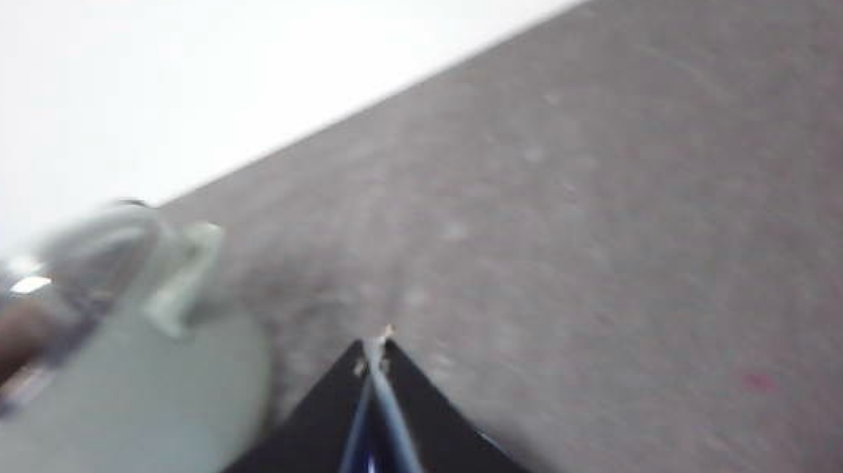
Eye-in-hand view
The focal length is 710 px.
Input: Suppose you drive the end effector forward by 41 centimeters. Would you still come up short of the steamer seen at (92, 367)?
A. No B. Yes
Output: A
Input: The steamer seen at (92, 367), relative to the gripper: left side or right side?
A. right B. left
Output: B
